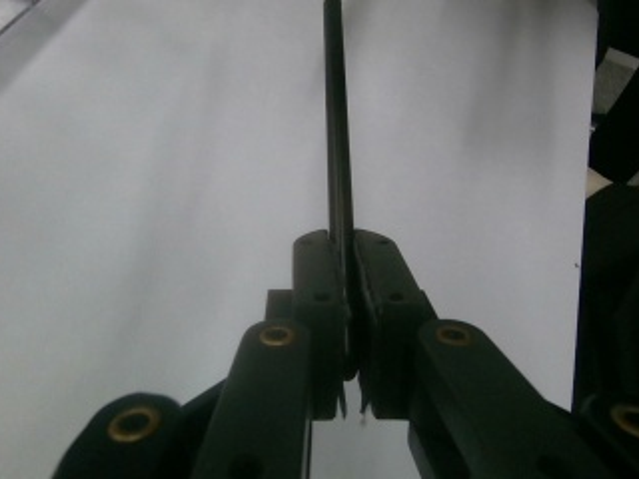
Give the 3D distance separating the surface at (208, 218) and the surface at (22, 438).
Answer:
about 10.2 cm
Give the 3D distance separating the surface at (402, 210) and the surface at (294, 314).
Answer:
about 14.0 cm
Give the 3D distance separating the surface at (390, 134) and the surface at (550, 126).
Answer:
about 10.3 cm
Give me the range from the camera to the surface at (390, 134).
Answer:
about 22.9 cm
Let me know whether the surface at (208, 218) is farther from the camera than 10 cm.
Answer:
yes
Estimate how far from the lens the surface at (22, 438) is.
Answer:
about 13.7 cm
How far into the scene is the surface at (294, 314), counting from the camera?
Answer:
about 7.9 cm
